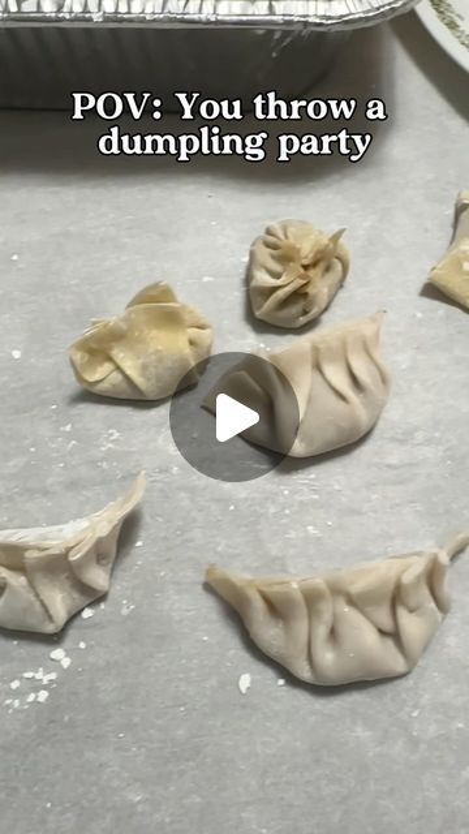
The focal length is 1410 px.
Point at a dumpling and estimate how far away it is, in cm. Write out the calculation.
Pixel: (317, 387)
Endpoints: (213, 411), (382, 362)
Size in pixels = √((382 - 213)² + (411 - 362)²) = 176 px
Actual size ≈ 7.8 cm
Depth = focal length × actual size / size in pixels = 1410 × 7.8 / 176 = 62.5 cm
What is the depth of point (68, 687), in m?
0.567
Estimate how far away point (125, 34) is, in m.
0.666
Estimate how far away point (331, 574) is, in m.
0.584
